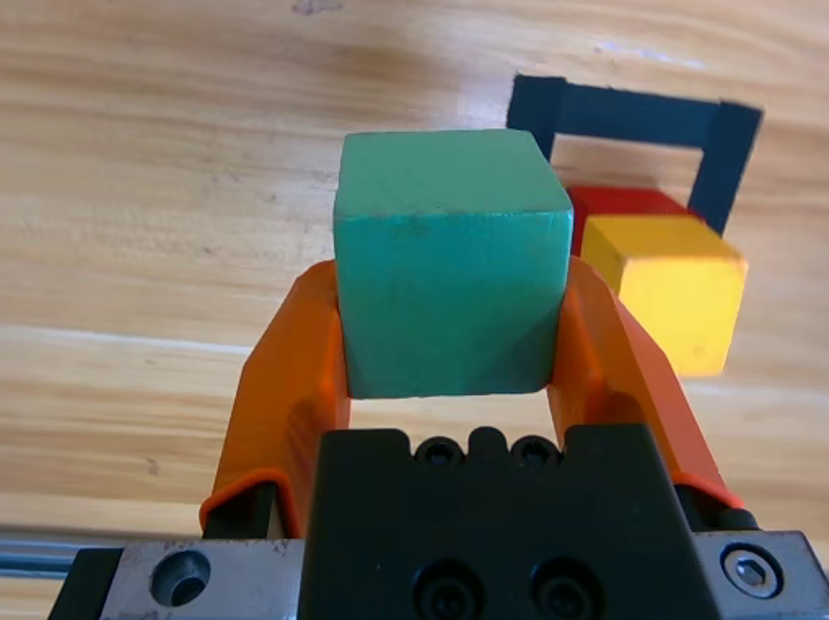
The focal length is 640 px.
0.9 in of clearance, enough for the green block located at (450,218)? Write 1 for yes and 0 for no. 0
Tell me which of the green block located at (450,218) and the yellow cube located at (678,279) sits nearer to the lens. the green block
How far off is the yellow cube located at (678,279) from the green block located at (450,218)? 117 mm
